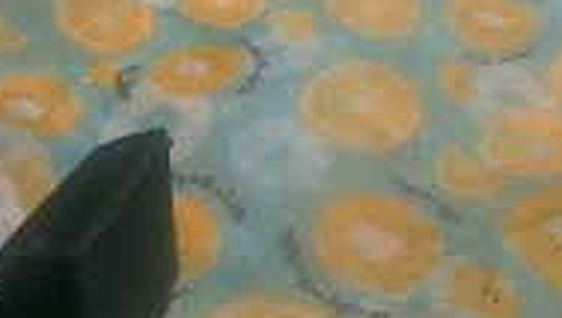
Q1. Quick one: depth of the spot at pixel 349,239?
A1. 9.0 in.

Q2. Do you have the printed fabric in sight?
A2. Yes.

Q3. Need to know if the spot at pixel 444,304 is further from the camera than the spot at pixel 334,144.
A3. No.

